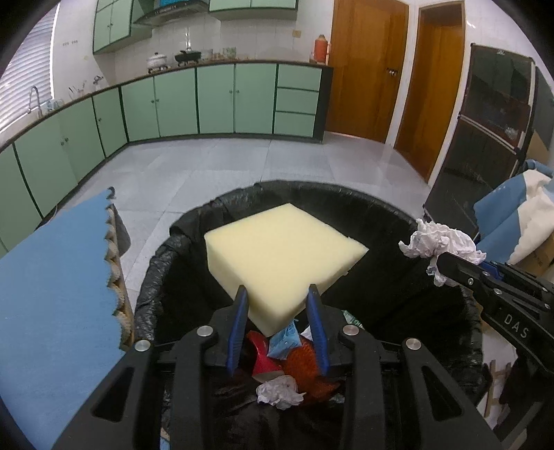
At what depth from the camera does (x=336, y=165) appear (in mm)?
1523

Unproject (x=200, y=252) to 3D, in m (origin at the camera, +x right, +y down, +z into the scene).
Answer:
(-0.075, 0.017, 0.200)

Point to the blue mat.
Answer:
[52,294]

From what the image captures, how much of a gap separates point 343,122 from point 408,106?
0.81 meters

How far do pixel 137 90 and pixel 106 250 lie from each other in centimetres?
223.2

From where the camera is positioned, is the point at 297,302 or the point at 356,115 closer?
the point at 297,302

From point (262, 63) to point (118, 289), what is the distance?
187.0cm

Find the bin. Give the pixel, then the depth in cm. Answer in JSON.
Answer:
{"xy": [381, 204], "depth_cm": 25.9}

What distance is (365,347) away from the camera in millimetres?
64

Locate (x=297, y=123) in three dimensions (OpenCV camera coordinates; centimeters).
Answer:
(18.0, -100.3, 170.4)

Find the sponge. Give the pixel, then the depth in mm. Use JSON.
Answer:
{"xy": [282, 253], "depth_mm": 140}

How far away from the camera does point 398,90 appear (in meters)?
1.71

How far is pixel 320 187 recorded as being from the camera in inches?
10.74

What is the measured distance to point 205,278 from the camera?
209 millimetres

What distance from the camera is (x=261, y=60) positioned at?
1307mm

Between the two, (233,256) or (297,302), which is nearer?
(297,302)

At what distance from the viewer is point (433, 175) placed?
144.9 cm

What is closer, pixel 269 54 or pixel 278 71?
pixel 278 71

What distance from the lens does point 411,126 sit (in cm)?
180.9

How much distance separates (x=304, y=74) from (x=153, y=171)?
56.48 inches
